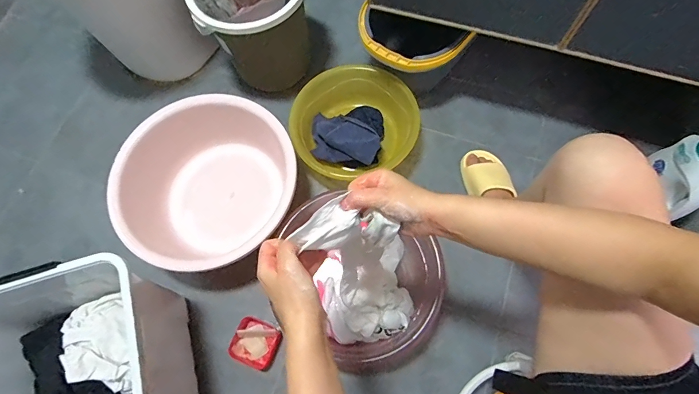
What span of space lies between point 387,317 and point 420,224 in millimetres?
370

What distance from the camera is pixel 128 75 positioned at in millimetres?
1029

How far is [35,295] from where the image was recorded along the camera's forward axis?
636 mm

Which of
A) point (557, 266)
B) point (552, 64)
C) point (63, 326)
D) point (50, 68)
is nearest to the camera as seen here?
point (557, 266)

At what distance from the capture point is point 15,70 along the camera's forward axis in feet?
3.548

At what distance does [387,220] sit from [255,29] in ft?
1.894

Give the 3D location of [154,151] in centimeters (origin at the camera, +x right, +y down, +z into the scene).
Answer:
(-44.0, -10.2, 83.6)

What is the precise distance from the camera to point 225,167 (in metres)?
0.906

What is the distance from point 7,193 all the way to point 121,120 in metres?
0.329

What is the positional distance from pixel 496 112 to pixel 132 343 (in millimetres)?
911

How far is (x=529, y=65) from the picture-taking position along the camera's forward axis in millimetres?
890

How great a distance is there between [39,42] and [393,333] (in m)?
1.298

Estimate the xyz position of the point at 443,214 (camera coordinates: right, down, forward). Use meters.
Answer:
(0.100, 0.019, 0.396)

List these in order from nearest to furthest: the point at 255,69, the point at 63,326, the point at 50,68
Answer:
the point at 63,326 < the point at 255,69 < the point at 50,68

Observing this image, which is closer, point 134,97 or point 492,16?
point 492,16

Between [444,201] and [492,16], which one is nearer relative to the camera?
[444,201]

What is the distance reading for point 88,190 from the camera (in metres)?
0.907

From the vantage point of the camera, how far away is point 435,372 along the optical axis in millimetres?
764

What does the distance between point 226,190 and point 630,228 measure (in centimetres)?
79.8

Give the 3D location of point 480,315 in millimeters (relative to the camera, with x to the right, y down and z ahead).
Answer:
(283, 254, 799)

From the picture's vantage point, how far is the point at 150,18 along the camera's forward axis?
33.15 inches

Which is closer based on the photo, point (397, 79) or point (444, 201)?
point (444, 201)

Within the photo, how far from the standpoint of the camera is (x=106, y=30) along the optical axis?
848mm
